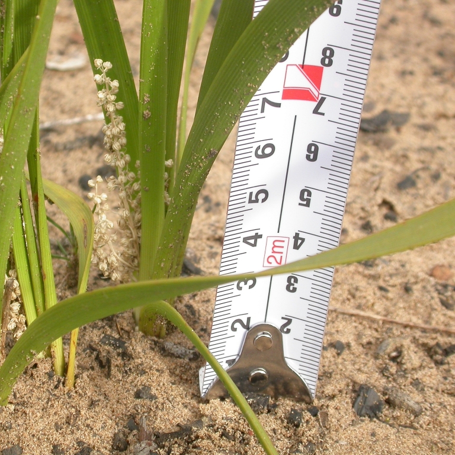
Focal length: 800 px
Check the length of the flower bud cluster seen at 124,182. 5.3cm
width of the flower bud cluster seen at 124,182? 1.2cm
